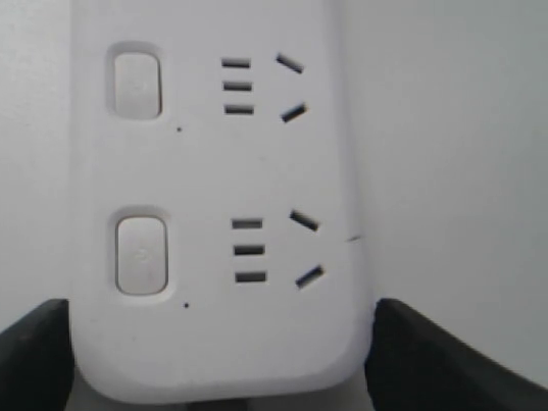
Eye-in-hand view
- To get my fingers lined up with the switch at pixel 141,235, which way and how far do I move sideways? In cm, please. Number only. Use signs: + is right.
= -1.9
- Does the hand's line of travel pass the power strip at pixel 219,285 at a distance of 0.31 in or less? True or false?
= false
